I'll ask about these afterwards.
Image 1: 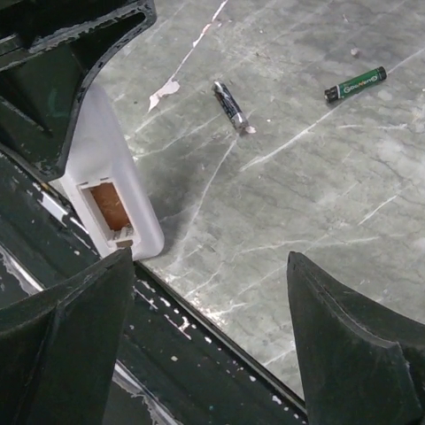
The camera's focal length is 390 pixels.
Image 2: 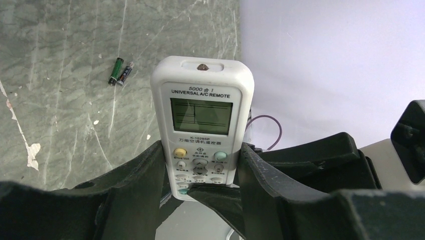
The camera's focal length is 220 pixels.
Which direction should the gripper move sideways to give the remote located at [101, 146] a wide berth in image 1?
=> right
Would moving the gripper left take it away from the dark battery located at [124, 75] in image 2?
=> No
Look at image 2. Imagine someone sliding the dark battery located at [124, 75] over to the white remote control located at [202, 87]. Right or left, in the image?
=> right
